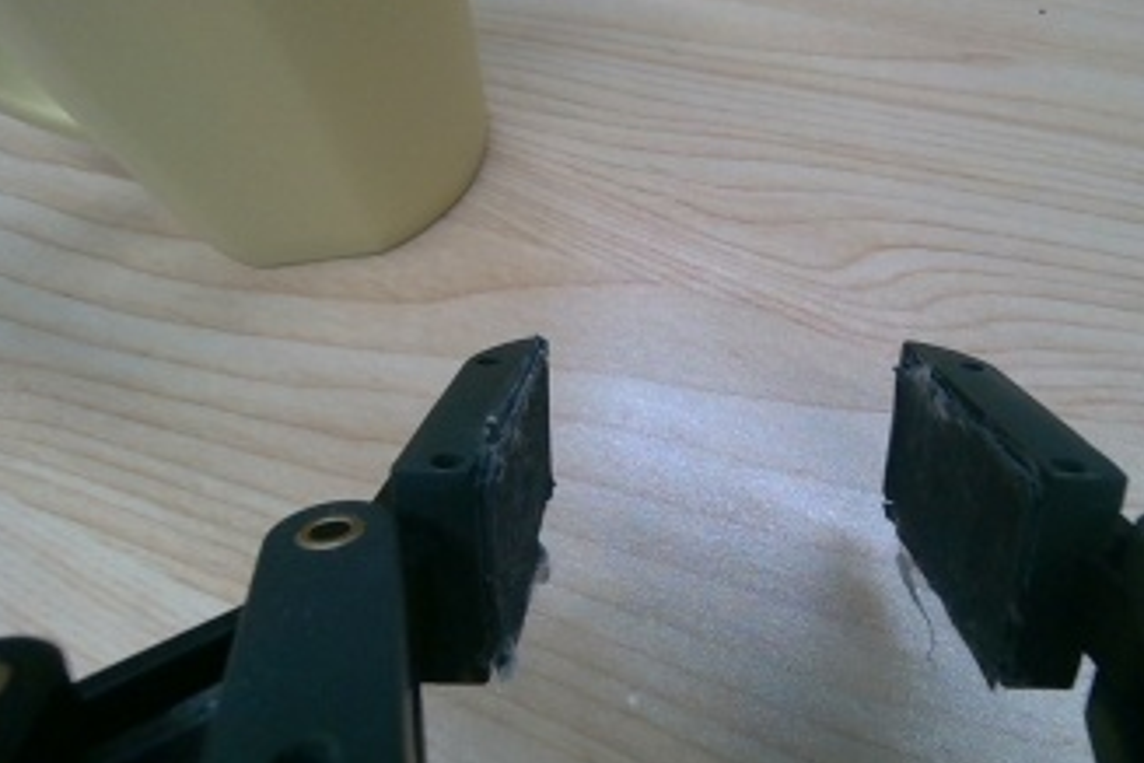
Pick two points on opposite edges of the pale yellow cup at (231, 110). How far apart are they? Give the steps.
Actual size: about 9.6 cm
Edge pixels: (5, 110), (484, 110)
Apparent size = 484 - 5 = 479 px
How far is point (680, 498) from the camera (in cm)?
12.8
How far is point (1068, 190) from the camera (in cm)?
15.9
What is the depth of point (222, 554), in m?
0.127
